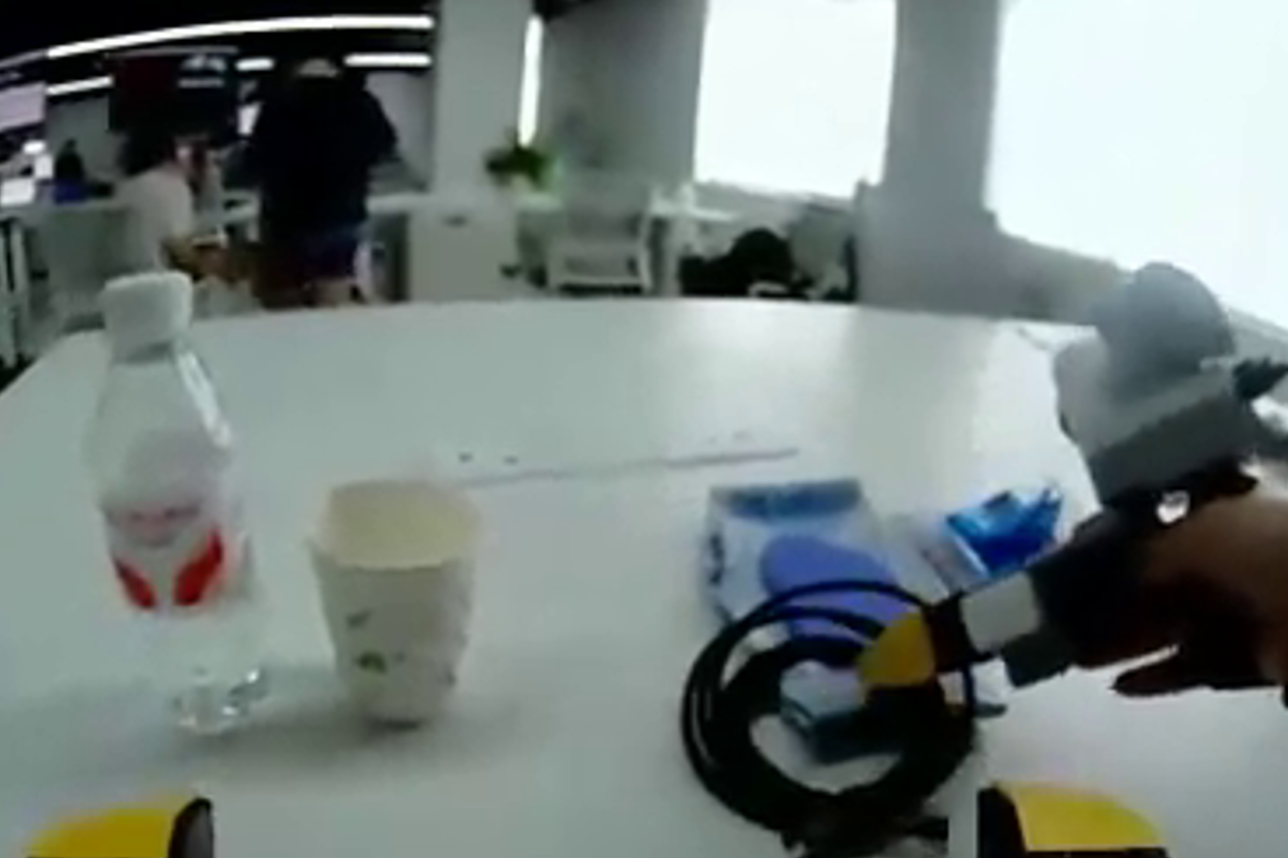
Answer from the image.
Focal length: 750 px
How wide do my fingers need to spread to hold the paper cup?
about 5.7 cm
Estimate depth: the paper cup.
about 25.2 cm
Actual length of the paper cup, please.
about 10.0 cm
